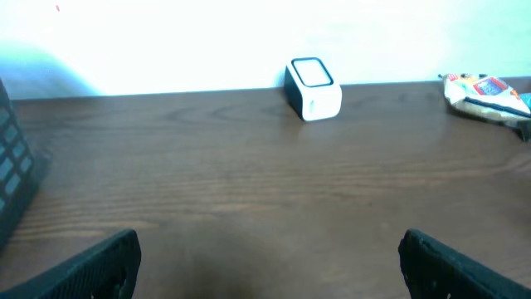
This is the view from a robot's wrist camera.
* **fingertips → the grey lattice basket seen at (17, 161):** 37.1cm
